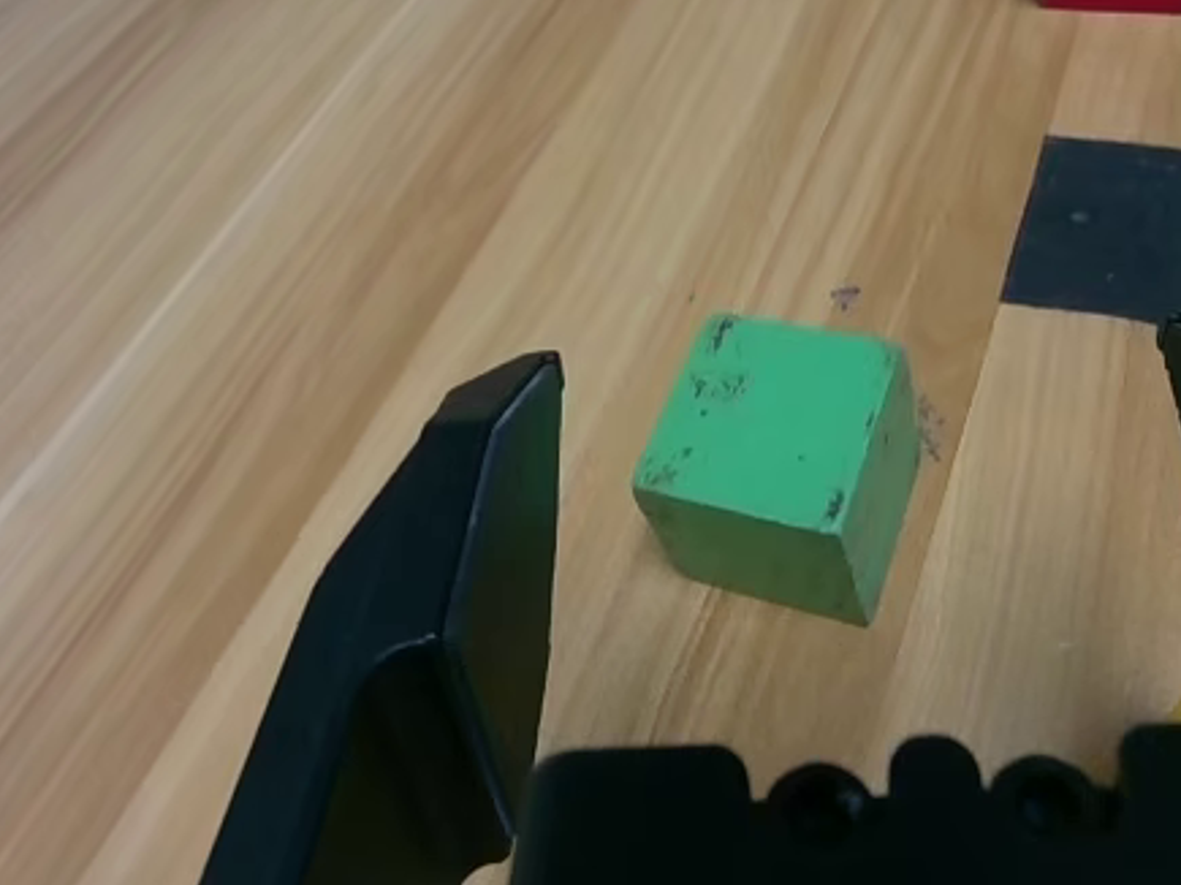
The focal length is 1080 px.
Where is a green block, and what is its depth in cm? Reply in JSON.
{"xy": [780, 457], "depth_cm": 19.0}
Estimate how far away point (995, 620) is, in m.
0.205
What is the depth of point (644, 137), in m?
0.312
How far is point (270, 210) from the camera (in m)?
0.325
